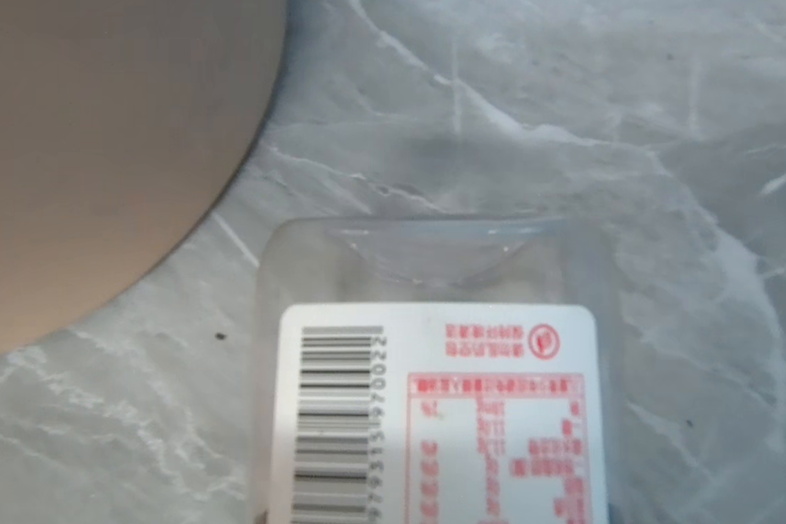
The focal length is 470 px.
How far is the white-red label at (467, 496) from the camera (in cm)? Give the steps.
True size ≈ 4.9 cm
Edge pixels: (270, 496), (607, 497)
Size in pixels = √((607 - 270)² + (497 - 496)²) = 337 px
Depth = focal length · true size / size in pixels = 470 · 4.9 / 337 = 6.8 cm
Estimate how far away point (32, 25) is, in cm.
6.7
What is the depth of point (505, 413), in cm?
7.0
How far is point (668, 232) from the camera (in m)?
0.13
